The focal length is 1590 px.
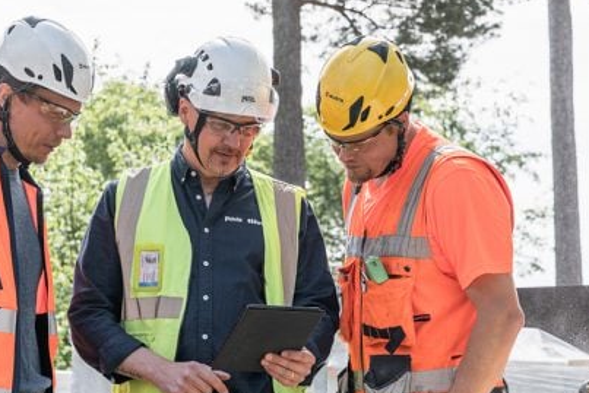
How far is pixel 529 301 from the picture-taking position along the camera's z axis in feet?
39.7

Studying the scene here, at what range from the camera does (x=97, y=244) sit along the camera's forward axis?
195 inches

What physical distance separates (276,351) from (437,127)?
37.3 meters

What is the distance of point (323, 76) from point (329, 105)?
0.13 m

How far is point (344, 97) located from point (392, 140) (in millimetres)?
210

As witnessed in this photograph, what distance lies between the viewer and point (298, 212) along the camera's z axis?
505 cm

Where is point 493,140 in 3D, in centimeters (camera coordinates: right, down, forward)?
(530, -148, 4220)

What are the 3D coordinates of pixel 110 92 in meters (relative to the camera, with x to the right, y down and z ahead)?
(-5.52, -3.11, 47.77)

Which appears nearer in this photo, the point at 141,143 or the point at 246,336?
the point at 246,336

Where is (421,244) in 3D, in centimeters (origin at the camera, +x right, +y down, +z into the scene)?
(38, 14, 471)

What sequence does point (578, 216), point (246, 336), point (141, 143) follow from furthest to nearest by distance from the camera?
point (141, 143)
point (578, 216)
point (246, 336)

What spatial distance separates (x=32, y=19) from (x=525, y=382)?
4885 millimetres

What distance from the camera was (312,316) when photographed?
466 centimetres

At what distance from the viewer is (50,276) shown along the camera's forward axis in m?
4.97

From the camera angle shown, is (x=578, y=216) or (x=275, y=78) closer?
(x=275, y=78)

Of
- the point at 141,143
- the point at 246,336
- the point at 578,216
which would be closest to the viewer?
the point at 246,336

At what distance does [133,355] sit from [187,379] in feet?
0.65

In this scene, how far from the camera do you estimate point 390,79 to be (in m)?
4.82

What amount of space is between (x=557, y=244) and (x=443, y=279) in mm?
19021

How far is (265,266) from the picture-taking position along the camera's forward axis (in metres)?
4.93

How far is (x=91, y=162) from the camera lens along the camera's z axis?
157 ft

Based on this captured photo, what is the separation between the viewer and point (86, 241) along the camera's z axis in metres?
4.98
